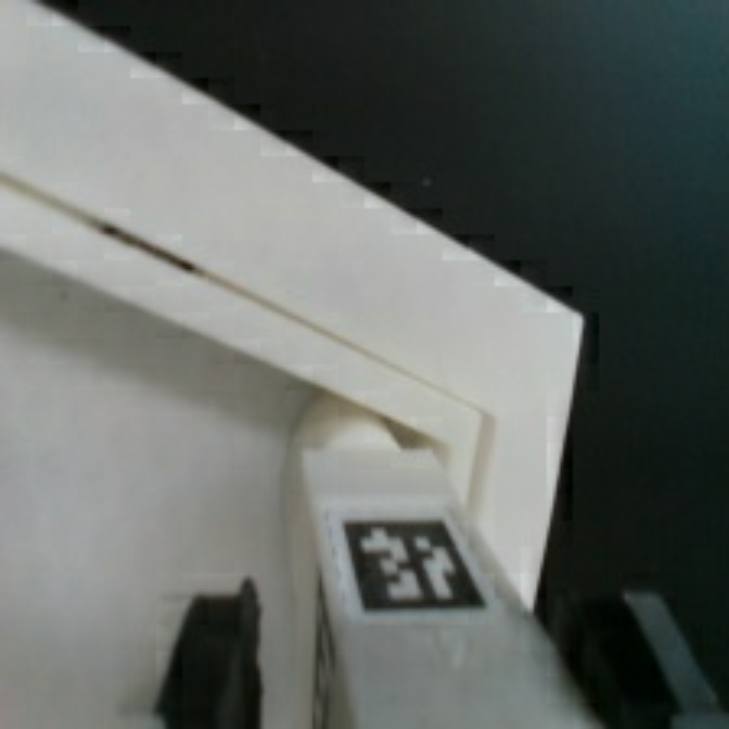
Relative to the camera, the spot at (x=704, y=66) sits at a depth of 16.8 cm.
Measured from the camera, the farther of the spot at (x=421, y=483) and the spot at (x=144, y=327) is the spot at (x=144, y=327).
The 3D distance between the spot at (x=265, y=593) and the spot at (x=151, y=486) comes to 3.5 cm.
